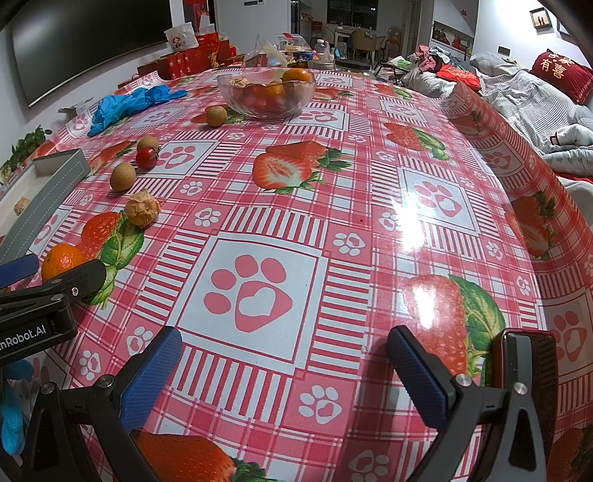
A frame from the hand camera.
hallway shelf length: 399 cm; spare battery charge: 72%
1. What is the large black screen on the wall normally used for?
watching shows or videos
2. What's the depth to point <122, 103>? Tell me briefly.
Roughly 31.5cm from the viewpoint.
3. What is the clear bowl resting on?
the table with the patterned tablecloth
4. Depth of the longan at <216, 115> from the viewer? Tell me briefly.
Around 24.7cm.
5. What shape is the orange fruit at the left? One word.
round
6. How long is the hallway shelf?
399 cm
